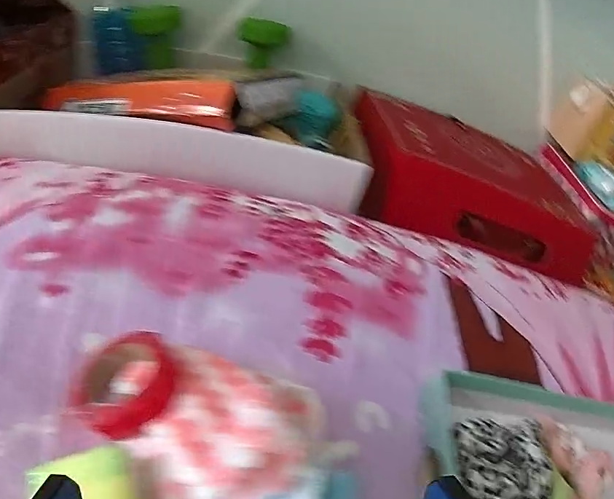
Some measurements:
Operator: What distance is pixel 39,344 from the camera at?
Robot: ~0.207 m
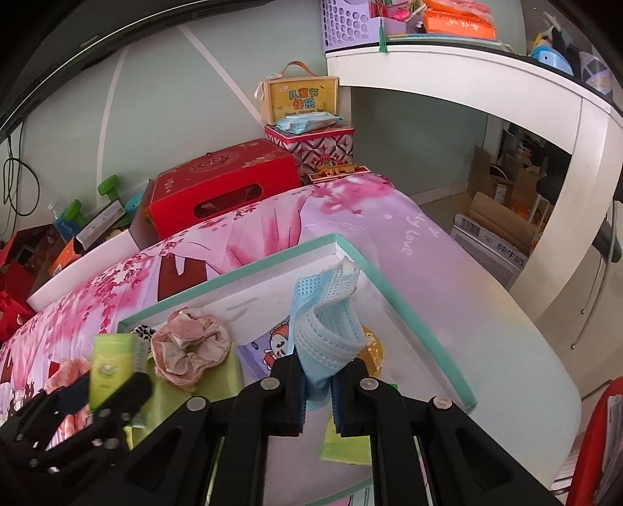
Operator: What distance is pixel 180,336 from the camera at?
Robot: ~0.177 m
